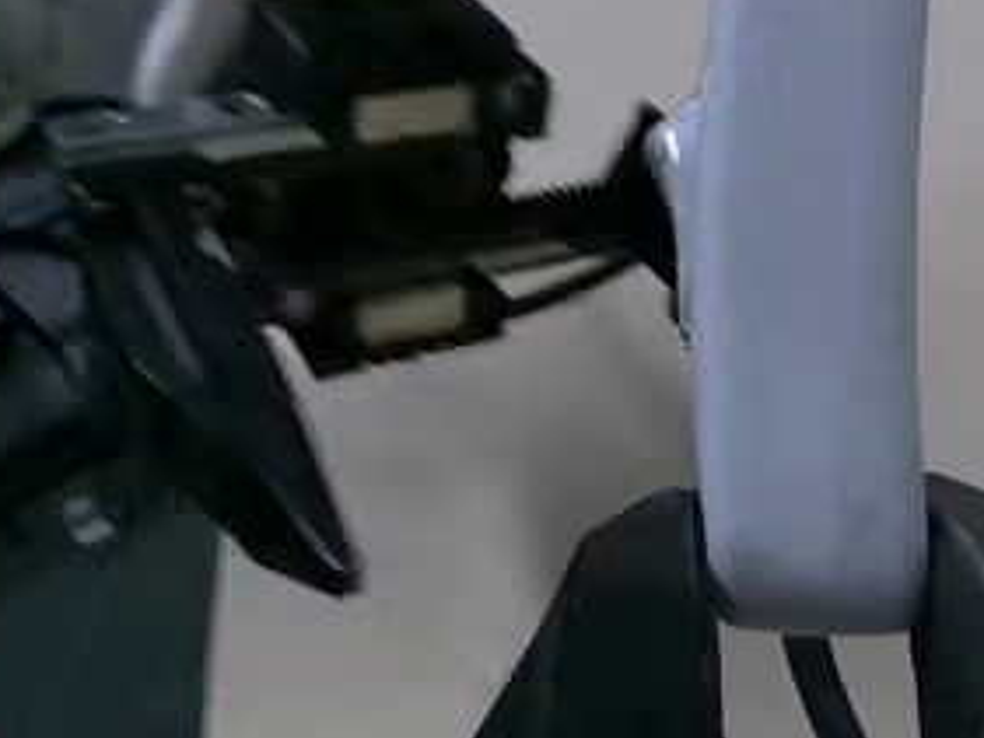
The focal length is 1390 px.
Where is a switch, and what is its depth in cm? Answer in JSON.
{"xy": [810, 190], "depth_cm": 9.0}
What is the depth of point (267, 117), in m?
0.208
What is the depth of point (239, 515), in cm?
16.2
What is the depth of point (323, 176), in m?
0.213
